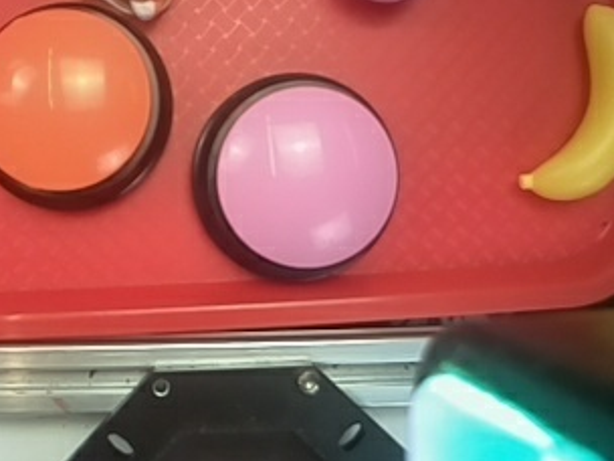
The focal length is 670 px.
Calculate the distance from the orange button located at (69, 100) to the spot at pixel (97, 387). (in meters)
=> About 0.122 m.
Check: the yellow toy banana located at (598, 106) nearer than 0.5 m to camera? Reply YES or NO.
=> YES.
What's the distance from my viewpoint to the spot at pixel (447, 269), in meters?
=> About 0.311 m.
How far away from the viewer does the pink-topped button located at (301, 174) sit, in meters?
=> About 0.265 m.
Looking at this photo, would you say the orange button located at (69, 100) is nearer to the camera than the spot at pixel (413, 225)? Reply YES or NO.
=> YES.
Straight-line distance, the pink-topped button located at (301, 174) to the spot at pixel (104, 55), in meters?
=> About 0.091 m.
